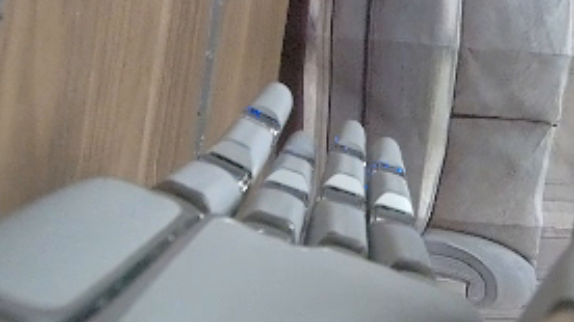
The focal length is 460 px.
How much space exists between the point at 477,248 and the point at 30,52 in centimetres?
56.3

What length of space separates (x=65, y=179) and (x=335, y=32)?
44.0cm

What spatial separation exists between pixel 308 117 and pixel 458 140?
211 mm

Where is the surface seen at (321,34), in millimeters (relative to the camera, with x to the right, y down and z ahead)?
(50, -159, 632)

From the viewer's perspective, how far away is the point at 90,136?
267 millimetres

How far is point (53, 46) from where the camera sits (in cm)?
22.8

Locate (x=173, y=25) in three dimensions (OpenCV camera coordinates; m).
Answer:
(-0.067, -0.081, 0.330)

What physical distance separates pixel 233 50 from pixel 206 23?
74 mm

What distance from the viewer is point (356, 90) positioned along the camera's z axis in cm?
63.6

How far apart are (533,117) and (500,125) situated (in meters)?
0.047

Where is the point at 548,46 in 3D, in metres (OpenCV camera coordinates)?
(0.339, -0.140, 0.537)

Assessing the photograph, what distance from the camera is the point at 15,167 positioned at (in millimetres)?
223

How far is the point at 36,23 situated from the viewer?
216mm

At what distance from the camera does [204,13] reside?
37.6cm

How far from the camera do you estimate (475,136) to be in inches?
23.73

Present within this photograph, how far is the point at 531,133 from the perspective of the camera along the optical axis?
0.579 m

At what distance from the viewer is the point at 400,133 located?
2.066 ft
